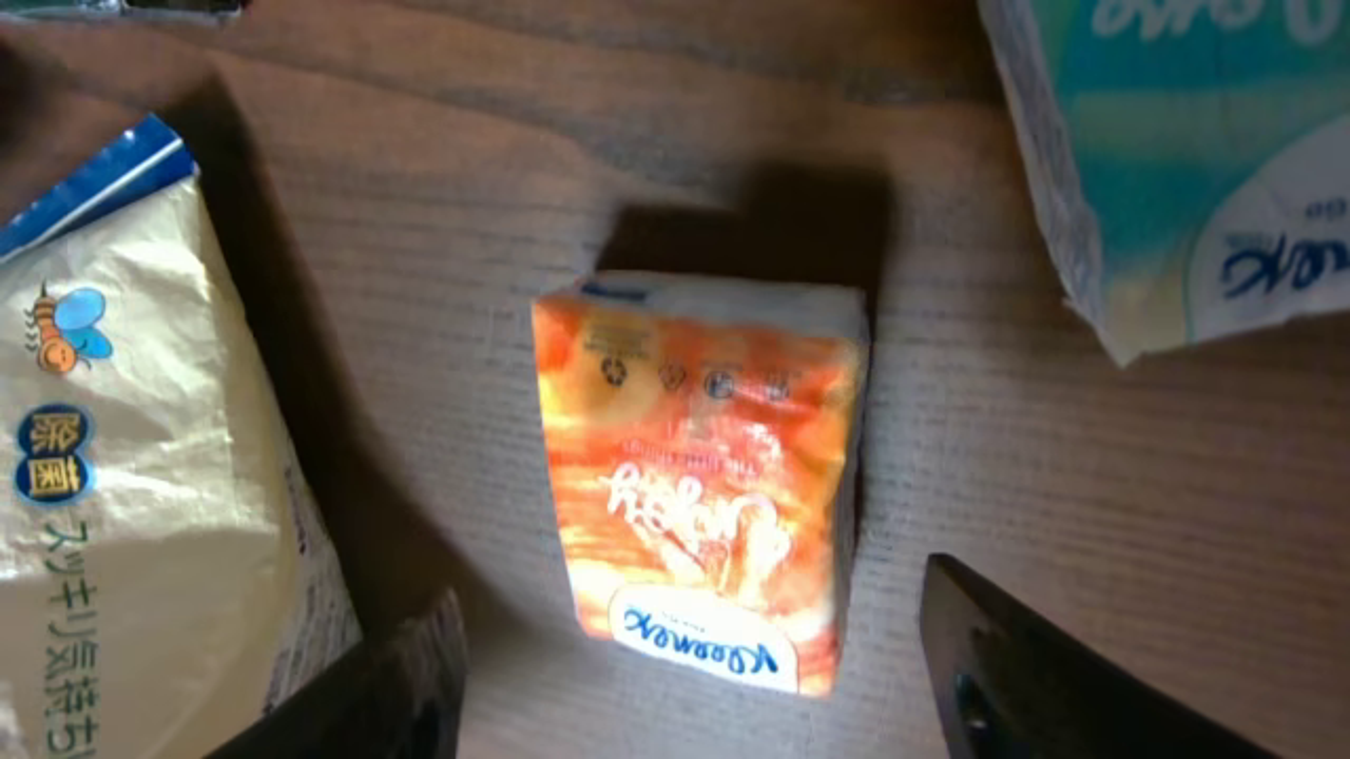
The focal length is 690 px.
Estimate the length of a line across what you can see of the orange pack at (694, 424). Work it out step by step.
Physical size ≈ 7.3 cm
Endpoints: (677, 662), (705, 277)
Apparent size = √((705 − 677)² + (662 − 277)²) = 386 px
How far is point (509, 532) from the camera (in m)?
0.170
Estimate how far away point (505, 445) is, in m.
0.159
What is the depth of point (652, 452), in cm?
11.1
